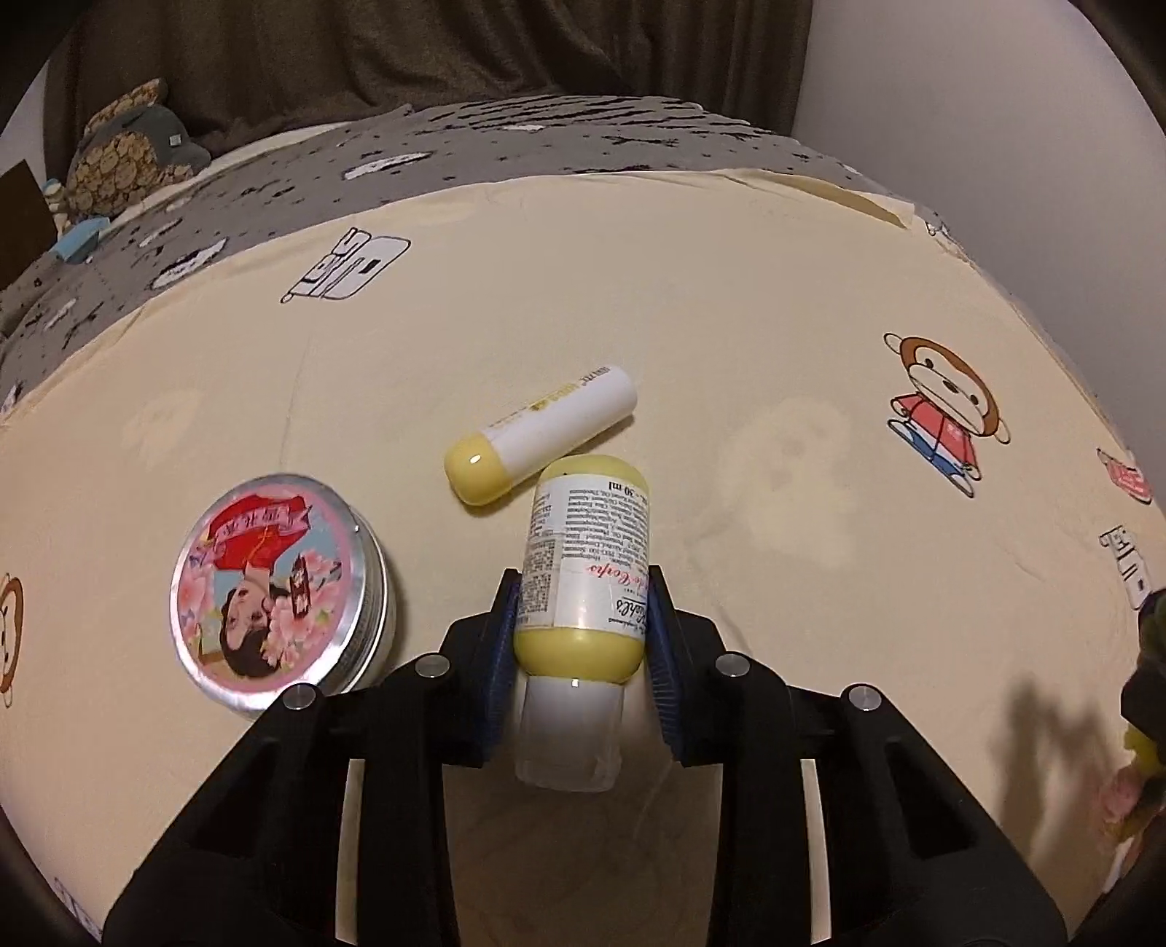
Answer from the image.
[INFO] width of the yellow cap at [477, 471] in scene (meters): 0.016
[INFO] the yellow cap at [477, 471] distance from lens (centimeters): 12.7
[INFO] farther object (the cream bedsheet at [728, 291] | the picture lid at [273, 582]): cream bedsheet
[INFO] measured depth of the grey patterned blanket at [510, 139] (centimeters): 39.8
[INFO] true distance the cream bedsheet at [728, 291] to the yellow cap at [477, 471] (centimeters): 16.8
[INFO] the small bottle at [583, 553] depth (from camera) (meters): 0.100
